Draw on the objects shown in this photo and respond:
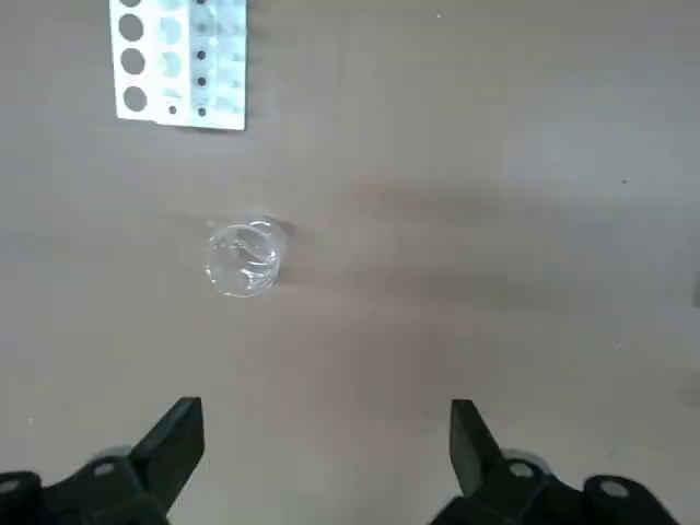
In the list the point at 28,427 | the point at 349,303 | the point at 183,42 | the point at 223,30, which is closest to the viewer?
the point at 183,42

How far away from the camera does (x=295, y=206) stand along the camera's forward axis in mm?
527

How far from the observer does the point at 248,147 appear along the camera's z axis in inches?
20.01

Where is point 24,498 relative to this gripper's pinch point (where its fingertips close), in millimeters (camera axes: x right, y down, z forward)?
(-62, -2, -66)

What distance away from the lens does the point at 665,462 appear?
2.066 ft

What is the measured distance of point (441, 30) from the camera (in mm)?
480

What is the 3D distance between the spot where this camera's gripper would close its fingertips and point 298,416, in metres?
0.476

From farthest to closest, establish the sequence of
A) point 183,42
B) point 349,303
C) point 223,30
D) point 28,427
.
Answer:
point 28,427 > point 349,303 > point 223,30 > point 183,42

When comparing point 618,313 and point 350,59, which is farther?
point 618,313

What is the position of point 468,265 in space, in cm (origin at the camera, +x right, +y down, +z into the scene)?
(15.1, -0.4, 54.9)

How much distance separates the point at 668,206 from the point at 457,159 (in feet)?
0.917

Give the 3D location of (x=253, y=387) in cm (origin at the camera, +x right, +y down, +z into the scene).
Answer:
(-13.7, 16.5, 58.7)

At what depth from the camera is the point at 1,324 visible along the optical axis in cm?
55.8

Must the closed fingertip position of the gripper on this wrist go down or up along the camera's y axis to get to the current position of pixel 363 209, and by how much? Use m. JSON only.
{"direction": "up", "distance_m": 0.124}

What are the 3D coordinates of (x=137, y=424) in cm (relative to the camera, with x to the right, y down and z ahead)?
(-30.5, 22.3, 59.9)

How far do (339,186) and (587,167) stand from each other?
307 mm

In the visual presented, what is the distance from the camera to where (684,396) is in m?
0.603

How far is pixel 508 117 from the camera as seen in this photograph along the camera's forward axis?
50.5 centimetres

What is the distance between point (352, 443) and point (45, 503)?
1.837 feet

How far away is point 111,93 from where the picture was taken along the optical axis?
0.491 metres

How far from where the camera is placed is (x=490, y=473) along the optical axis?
0.098m

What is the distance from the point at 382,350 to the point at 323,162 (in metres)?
0.259

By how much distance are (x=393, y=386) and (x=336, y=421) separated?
0.317 ft

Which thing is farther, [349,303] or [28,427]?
[28,427]

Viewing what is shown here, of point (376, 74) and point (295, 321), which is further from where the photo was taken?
point (295, 321)

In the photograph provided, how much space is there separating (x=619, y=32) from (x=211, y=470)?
2.555 feet

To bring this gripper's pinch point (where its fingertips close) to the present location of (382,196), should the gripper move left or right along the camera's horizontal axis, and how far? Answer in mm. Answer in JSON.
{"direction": "right", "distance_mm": 46}
